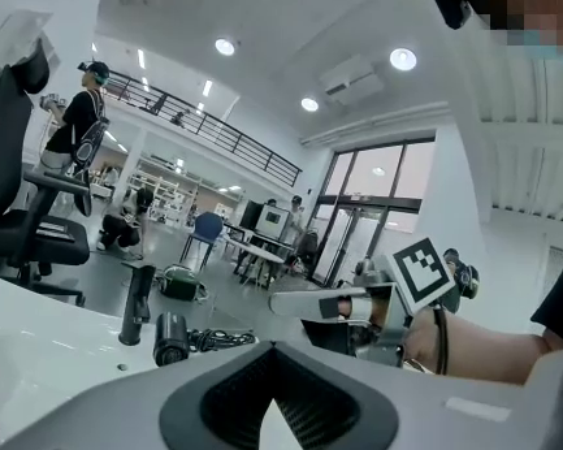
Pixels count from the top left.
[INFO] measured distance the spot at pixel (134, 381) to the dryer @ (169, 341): 0.31 m
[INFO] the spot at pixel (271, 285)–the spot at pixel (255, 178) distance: 3.59 m
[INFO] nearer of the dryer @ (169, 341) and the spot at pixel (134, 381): the spot at pixel (134, 381)
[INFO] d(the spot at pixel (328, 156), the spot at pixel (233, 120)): 3.07 m
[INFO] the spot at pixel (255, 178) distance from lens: 5.81 m
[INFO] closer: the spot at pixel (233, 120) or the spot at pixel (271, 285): the spot at pixel (271, 285)
